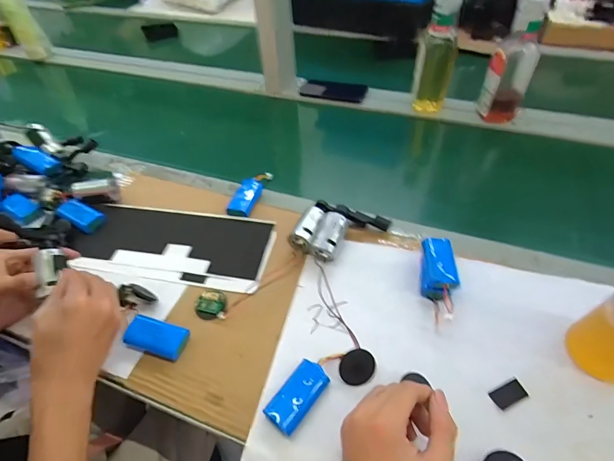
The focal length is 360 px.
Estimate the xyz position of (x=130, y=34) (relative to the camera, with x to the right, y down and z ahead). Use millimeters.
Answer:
(-646, -717, 1331)

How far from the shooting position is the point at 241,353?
407mm

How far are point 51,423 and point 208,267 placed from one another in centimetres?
22.3

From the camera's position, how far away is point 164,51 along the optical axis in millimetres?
1382

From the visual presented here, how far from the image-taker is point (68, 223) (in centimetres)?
52.0

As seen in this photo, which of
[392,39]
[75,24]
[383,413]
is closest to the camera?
[383,413]

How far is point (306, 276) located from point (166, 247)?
20.4cm

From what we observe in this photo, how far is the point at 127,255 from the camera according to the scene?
1.642ft

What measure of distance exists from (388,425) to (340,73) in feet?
3.407

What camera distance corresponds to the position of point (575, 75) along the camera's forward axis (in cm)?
108.1

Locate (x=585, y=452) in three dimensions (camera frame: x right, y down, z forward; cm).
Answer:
(24.9, 19.9, 32.5)

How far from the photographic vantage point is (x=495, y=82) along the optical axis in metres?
0.650

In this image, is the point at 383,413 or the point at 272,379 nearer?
the point at 383,413

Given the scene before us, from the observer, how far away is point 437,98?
73.3 centimetres

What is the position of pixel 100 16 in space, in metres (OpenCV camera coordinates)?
(-0.742, -0.769, 1.303)

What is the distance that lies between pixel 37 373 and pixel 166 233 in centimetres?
23.8

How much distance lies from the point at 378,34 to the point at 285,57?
0.306 metres

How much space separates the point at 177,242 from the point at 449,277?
36.5 cm

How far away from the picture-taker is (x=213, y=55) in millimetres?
1394

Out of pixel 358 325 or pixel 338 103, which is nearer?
pixel 358 325

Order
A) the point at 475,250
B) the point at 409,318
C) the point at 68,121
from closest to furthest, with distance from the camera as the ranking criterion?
the point at 409,318 < the point at 475,250 < the point at 68,121

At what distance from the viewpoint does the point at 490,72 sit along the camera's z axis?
2.154 ft

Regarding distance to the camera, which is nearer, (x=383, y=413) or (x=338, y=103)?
(x=383, y=413)
